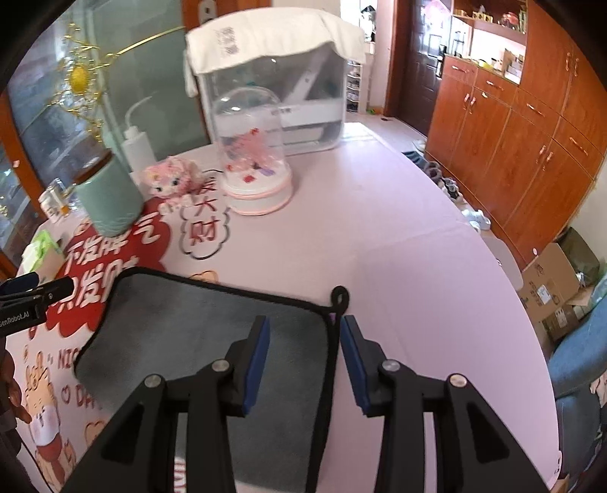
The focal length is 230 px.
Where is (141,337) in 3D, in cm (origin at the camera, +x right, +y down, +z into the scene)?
(-18.3, 8.6, 20.5)

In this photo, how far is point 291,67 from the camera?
0.909ft

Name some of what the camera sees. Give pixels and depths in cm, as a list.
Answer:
- flat-folded towel [182,322]: 21.9 cm

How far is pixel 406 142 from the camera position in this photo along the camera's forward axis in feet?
6.535

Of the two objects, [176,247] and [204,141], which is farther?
[204,141]

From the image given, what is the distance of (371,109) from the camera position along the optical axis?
2.481 metres

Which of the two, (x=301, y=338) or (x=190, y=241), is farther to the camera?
(x=190, y=241)

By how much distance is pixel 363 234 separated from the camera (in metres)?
0.298

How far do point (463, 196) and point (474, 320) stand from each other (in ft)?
5.756

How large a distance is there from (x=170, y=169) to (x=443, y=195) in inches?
18.24

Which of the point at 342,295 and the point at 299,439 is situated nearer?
the point at 299,439

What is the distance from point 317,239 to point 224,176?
6.48 inches

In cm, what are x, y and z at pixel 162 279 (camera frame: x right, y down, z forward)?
(-17.5, 2.3, 24.8)

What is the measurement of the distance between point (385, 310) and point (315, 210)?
17.1 centimetres

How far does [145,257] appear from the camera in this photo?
0.940ft

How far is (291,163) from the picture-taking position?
40.4 centimetres

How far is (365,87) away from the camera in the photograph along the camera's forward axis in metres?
2.230

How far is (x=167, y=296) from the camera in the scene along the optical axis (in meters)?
0.236
